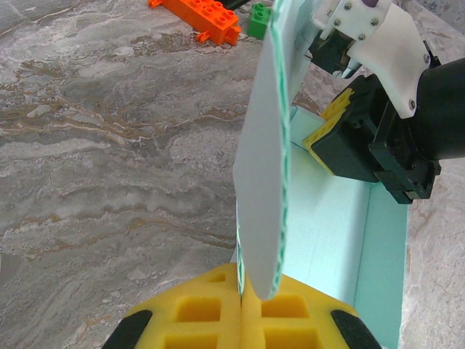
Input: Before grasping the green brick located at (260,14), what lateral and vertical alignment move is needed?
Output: 22 millimetres right and 97 millimetres up.
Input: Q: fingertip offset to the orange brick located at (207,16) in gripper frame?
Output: 33 millimetres left, 93 millimetres up and 260 millimetres forward.
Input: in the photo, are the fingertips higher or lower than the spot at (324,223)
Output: Lower.
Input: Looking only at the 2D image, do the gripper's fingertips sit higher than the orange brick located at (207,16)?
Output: No.
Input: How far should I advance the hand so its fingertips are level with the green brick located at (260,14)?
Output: 289 millimetres.
